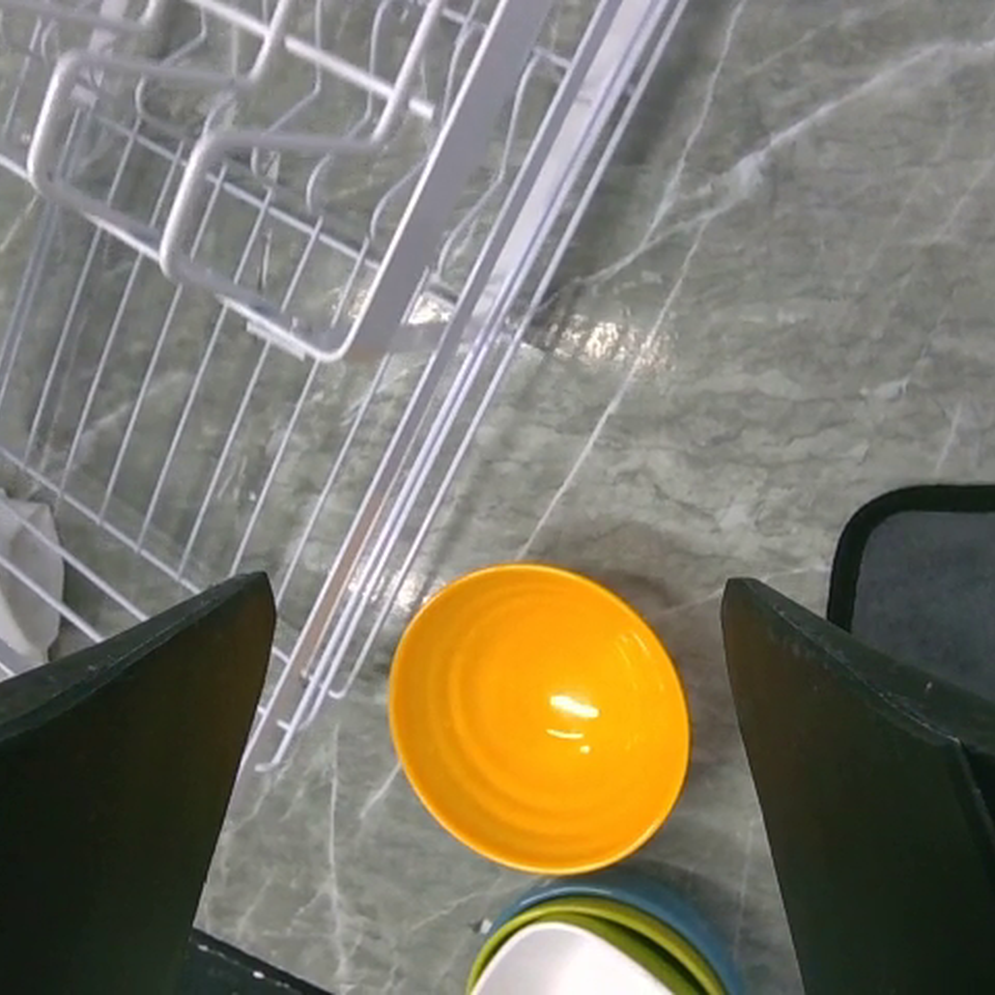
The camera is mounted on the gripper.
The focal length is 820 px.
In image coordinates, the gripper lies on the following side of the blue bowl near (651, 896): left.
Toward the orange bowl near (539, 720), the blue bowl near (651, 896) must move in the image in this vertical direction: up.
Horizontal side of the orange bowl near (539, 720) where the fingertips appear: left
